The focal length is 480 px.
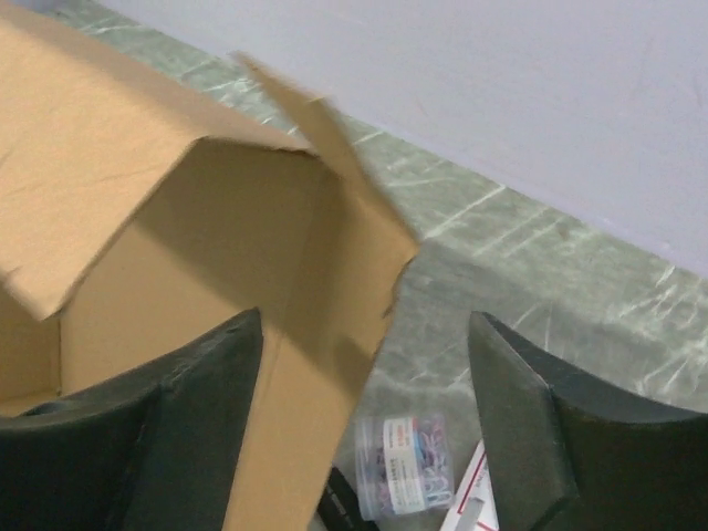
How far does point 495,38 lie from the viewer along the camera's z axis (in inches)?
14.71

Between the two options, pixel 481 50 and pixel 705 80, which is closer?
pixel 705 80

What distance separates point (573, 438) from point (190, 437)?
0.229 feet

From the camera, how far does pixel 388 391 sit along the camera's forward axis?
1.163ft

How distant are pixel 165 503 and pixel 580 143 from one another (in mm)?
397

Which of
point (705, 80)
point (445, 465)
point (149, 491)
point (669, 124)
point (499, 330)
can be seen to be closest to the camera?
point (149, 491)

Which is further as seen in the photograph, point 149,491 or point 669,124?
point 669,124

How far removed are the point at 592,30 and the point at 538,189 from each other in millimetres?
152

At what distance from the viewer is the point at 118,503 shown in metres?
0.070

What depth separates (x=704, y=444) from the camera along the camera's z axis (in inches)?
1.65

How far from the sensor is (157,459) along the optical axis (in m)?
0.082

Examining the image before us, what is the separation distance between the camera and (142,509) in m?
0.077

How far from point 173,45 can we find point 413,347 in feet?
1.855

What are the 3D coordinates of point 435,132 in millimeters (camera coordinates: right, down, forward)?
(83, -136, 483)

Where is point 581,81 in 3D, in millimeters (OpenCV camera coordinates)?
(172, -139, 349)

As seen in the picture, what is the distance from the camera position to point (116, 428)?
7.0 centimetres

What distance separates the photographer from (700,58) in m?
0.286

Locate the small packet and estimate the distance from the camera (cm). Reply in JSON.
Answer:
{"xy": [401, 466], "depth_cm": 26.9}
